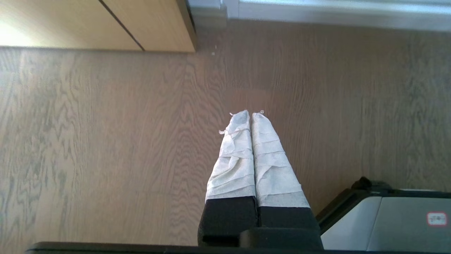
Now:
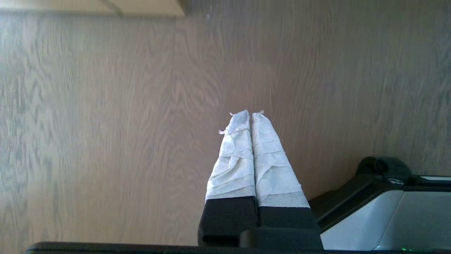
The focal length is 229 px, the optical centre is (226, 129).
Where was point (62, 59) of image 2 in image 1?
[89, 86]
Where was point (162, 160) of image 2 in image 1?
[169, 174]
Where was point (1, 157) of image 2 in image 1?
[21, 171]
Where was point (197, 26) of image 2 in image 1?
[204, 60]
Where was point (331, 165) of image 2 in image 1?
[324, 178]
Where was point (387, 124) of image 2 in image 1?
[371, 141]
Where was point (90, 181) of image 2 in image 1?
[99, 194]
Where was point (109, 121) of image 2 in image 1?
[123, 138]
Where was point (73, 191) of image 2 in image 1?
[82, 204]
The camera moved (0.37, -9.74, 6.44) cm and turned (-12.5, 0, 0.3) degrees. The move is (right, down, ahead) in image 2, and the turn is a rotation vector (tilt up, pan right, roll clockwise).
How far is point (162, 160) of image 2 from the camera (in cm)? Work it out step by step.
In image 1: (169, 174)
Lens distortion: small
With the camera's turn undone = (169, 174) rotated by (12.5, 0, -0.3) degrees = (170, 124)
Shift in y = 124 - 160 = -36 px
Pixels from centre = 124 - 129 = -5 px
Depth = (focal length * move down - pixels from centre * move ahead) / shift = (229 * (-9.74) - (-5) * 6.44) / (-36) = (-2230.46 - (-32.2)) / (-36) = -2198.26 / (-36) = 61.1 cm
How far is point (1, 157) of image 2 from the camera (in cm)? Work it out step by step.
In image 1: (21, 171)
Lens distortion: small
With the camera's turn undone = (21, 171) rotated by (12.5, 0, -0.3) degrees = (24, 122)
Shift in y = 122 - 157 = -35 px
Pixels from centre = 122 - 129 = -7 px
Depth = (focal length * move down - pixels from centre * move ahead) / shift = (229 * (-9.74) - (-7) * 6.44) / (-35) = (-2230.46 - (-45.08)) / (-35) = -2185.38 / (-35) = 62.4 cm
